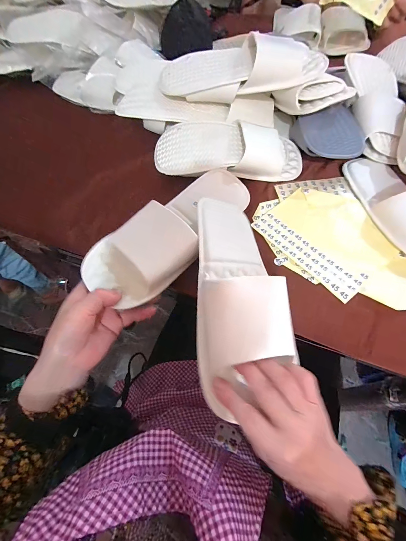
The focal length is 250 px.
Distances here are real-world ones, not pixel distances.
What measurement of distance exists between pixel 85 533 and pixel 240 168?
1.442 ft

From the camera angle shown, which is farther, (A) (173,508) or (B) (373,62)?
(B) (373,62)

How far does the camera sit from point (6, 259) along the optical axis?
2.677ft

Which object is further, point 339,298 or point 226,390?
point 339,298

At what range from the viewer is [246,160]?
0.380 meters

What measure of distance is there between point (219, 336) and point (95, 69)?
646 millimetres

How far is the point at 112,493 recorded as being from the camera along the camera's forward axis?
0.215m

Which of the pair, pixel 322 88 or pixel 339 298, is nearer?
pixel 339 298

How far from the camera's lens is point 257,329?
0.248m

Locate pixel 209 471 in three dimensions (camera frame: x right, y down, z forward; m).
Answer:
(0.006, 0.188, 0.230)

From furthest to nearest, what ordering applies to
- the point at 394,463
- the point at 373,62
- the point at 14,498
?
1. the point at 394,463
2. the point at 373,62
3. the point at 14,498

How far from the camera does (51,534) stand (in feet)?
0.634

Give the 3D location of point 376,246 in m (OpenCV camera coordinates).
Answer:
(0.242, -0.033, 0.346)

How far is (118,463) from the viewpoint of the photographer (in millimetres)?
237

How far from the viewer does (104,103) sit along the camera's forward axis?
0.540 m

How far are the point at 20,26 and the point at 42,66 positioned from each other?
0.105 m

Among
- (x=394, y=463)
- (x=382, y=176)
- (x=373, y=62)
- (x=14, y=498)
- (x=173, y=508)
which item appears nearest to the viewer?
(x=173, y=508)

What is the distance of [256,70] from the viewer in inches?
15.03

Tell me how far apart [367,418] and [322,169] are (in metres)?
0.918

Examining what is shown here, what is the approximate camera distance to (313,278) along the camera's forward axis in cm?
32.6

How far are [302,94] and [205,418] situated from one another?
562 millimetres

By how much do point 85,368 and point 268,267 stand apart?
0.835 feet

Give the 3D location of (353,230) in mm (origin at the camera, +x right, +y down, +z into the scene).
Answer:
(220, -58, 363)
